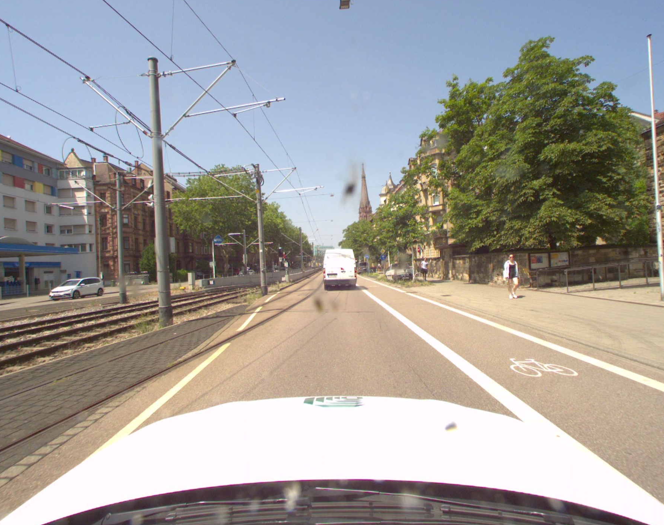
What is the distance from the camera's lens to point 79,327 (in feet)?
39.6

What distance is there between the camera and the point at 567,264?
16869 millimetres

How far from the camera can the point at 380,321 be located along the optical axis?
955 cm

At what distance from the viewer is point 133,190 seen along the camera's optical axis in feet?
192

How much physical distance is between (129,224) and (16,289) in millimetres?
20170

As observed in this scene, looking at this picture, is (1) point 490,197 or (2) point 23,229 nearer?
(1) point 490,197

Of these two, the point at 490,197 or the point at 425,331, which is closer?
the point at 425,331

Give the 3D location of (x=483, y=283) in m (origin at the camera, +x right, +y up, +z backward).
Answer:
(8.87, -1.20, -21.26)

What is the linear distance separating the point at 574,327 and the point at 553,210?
28.5ft

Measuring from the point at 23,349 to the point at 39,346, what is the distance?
522 millimetres

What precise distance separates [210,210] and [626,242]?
5385 cm

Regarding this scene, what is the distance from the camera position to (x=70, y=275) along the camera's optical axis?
53.9 metres

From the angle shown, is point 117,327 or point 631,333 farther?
point 117,327

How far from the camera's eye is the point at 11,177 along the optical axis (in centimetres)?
4636

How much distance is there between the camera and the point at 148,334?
8646mm

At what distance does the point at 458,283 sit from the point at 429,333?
16659mm

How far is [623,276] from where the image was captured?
55.6 feet

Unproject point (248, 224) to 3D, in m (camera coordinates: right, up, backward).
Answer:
(-14.49, 6.60, -62.95)

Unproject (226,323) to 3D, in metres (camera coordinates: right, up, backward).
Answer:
(-2.94, -1.67, -10.02)

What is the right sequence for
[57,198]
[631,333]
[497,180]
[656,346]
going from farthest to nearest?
[57,198], [497,180], [631,333], [656,346]

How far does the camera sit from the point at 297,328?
8.83 m

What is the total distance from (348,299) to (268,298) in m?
4.57

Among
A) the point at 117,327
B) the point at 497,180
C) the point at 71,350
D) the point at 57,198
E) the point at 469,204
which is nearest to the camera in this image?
the point at 71,350
